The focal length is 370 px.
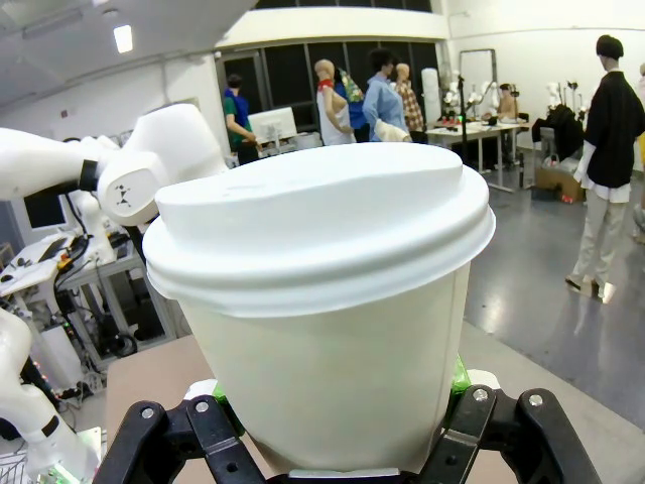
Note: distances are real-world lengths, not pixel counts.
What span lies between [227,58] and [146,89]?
4.924 ft

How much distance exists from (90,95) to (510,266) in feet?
20.690

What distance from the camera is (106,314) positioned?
226.7 cm

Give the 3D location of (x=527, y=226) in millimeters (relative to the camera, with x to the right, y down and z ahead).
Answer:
(2071, -252, 3322)

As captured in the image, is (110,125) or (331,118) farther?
(110,125)

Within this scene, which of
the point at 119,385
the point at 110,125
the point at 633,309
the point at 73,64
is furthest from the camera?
the point at 110,125

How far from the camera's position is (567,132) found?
340.8 centimetres

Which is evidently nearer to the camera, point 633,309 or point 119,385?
point 119,385

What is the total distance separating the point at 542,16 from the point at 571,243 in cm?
486.7

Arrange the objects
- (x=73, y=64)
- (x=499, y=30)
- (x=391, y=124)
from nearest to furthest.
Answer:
(x=391, y=124), (x=73, y=64), (x=499, y=30)

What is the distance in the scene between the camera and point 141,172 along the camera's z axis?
0.392 m

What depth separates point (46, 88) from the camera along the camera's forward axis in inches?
164.46

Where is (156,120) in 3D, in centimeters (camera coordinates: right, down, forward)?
(-20.6, -16.2, 40.4)

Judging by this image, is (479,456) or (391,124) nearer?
(479,456)

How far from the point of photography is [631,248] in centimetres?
252.2

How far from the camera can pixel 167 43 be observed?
4.463m

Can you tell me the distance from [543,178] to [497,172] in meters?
0.956

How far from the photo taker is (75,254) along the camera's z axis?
200.3cm

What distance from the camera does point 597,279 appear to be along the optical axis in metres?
2.084

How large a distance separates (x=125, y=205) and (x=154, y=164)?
2.40 inches

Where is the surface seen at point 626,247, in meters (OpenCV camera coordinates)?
(2.808, -0.035, 2.567)

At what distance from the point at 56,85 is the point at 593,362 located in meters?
7.133

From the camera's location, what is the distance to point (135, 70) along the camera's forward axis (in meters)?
5.043
